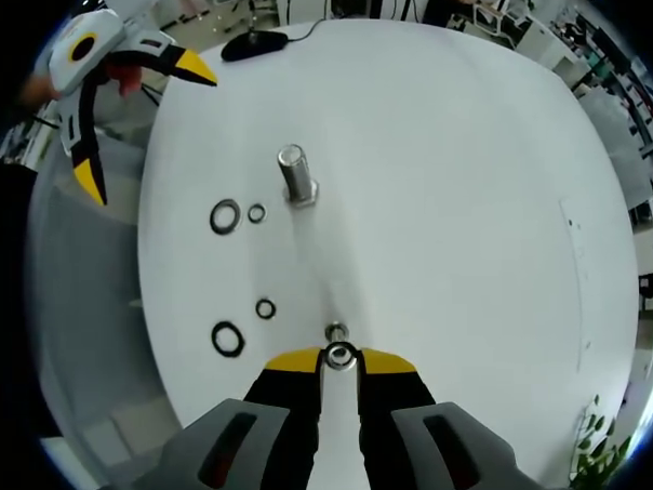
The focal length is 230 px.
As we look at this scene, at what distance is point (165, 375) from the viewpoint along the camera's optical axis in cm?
17.7

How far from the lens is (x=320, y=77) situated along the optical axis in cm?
24.3

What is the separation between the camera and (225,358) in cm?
18.1

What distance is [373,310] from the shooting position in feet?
0.61

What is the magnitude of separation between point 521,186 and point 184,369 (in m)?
0.45

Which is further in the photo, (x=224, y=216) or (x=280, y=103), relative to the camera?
(x=280, y=103)

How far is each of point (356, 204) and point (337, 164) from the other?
46 millimetres

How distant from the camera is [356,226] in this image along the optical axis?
0.661 ft

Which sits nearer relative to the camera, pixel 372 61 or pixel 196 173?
pixel 196 173

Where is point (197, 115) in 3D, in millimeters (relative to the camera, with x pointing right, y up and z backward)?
(-176, 177, -240)

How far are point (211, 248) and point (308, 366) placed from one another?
162mm

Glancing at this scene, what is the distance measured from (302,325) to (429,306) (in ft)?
0.37

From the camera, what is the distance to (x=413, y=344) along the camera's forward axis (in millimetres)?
179

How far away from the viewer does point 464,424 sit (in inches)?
1.62

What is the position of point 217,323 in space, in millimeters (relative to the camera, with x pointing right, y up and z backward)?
(-102, -73, -188)

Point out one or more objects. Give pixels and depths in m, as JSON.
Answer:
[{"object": "small bolt", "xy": [336, 332], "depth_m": 0.177}, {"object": "large bolt", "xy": [296, 175], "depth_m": 0.157}, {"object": "large washer", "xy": [224, 215], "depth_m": 0.208}, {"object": "small washer", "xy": [256, 213], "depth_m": 0.207}]

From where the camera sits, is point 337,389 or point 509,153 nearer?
point 337,389

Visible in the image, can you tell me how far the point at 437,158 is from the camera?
215 millimetres
